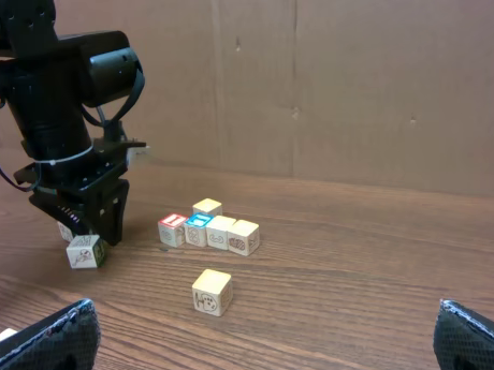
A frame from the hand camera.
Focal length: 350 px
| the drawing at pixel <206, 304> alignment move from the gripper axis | Left by 6 centimeters, then down by 17 centimeters. |
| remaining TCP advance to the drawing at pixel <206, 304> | 19 centimeters. |
